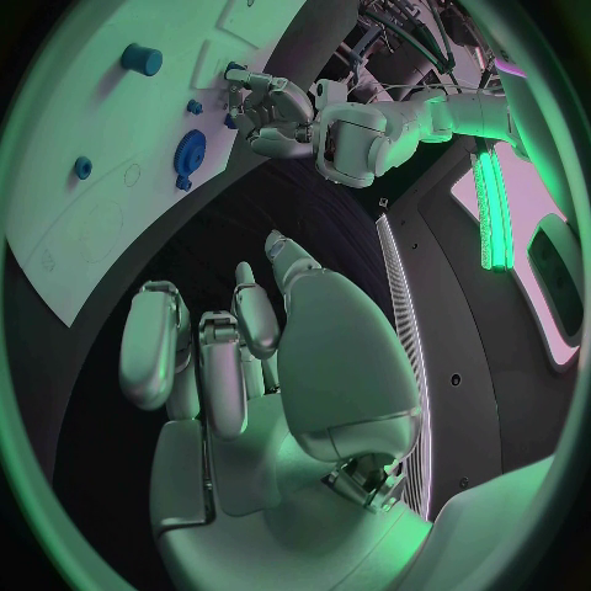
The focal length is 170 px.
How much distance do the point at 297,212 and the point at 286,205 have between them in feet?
0.340

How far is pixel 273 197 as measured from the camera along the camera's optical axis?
1150mm

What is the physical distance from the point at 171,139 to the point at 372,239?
2.503 metres

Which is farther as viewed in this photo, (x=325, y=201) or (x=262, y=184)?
(x=325, y=201)

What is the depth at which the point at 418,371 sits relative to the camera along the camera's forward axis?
112.2 centimetres

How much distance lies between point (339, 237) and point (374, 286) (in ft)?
1.837

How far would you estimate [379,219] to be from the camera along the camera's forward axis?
105.91 inches

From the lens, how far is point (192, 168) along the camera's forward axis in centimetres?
19.5

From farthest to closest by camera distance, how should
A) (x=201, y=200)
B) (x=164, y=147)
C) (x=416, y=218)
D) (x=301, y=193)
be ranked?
(x=416, y=218) > (x=301, y=193) > (x=201, y=200) > (x=164, y=147)

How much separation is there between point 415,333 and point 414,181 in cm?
238.3

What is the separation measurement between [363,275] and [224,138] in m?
1.529

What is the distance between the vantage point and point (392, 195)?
244.7 centimetres

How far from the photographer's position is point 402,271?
5.951 ft

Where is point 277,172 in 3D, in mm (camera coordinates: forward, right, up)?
(1347, -117, 889)

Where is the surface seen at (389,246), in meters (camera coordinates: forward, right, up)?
(2.214, 1.501, 0.590)

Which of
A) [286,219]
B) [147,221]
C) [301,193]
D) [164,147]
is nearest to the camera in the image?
[164,147]

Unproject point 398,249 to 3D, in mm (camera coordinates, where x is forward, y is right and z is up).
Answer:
(2036, 1530, 525)

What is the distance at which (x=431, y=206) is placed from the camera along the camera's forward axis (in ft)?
5.652

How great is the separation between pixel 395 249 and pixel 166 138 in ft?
8.514

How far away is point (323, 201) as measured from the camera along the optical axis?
65.02 inches

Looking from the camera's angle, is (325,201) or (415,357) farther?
(325,201)

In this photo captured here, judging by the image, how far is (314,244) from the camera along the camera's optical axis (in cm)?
120.7

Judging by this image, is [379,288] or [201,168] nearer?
[201,168]
